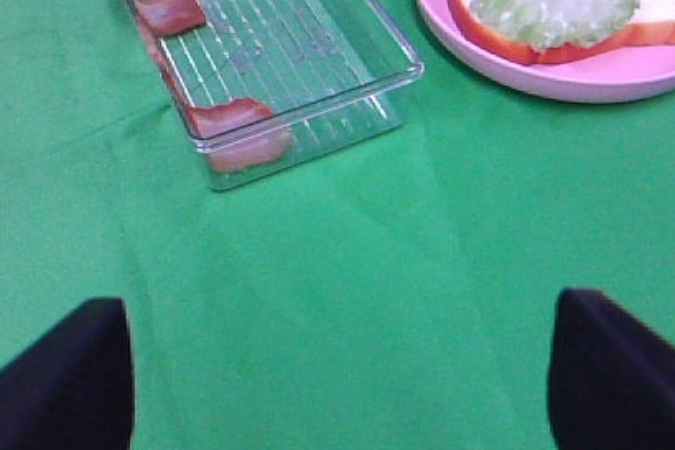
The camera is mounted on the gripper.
Query: how far ahead of the gripper tips is the bread slice located at (661, 20) along its axis
[1] 770 mm [2] 387 mm [3] 98 mm [4] 195 mm
Result: [2] 387 mm
Query: How big is the sideways gap from the hand to the bread slice located at (661, 20), and which way?
[1] left by 203 mm [2] right by 203 mm
Result: [2] right by 203 mm
